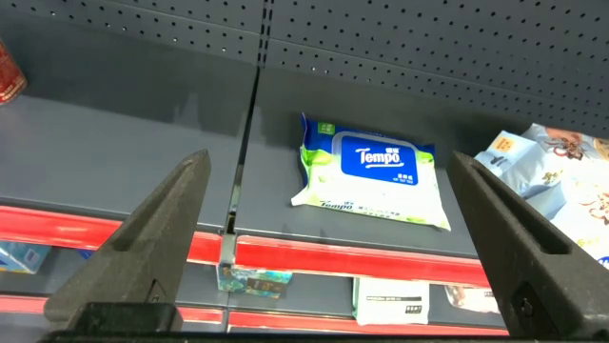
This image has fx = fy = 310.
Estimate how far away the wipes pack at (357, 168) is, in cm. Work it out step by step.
Real span ≈ 17.3 cm
Edge pixels: (301, 160), (436, 181)
Apparent span = √((436 - 301)² + (181 - 160)²) = 137 px
Distance = focal length × real span / apparent span = 310 × 17.3 / 137 = 39.1 cm
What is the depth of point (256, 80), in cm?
50.6
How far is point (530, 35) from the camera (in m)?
0.474
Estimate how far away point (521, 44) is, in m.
0.485
